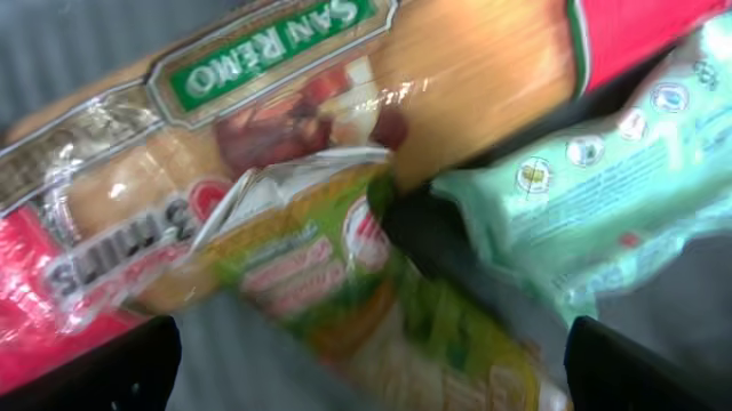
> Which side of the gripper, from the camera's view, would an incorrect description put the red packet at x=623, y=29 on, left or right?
left
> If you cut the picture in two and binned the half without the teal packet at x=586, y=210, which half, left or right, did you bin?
left
